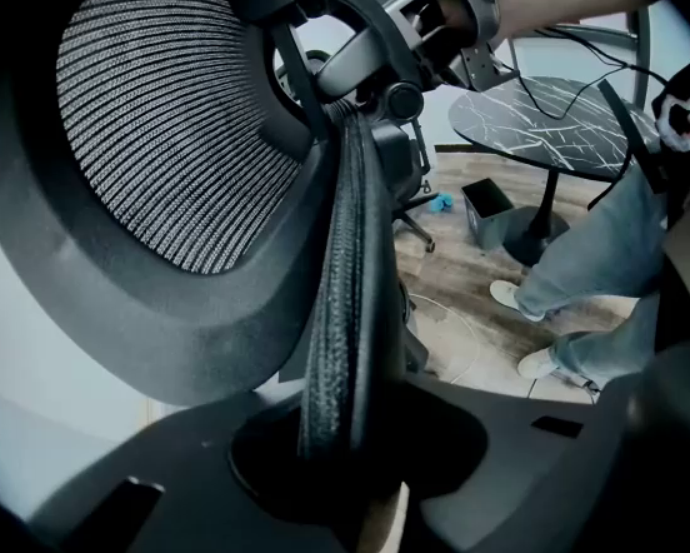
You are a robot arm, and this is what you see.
(1) distance from camera to point 405,202 in metres? No need to be exact.
Solution: 0.84 metres
(2) Is point 494,378 nearer to the camera than point 474,314, or the other way round?
Solution: point 494,378
(3) What's the depth to point 429,252 in metres? No need to be exact.
Solution: 1.10 metres
(4) Give the depth of point 475,163 relative to the camera. Report lengths in metres. No need to be exact.
Solution: 1.21 metres
